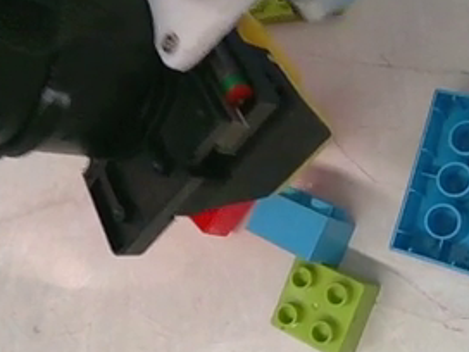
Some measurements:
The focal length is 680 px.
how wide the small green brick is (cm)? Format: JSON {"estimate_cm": 3.4}
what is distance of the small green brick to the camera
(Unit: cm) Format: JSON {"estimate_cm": 27.0}
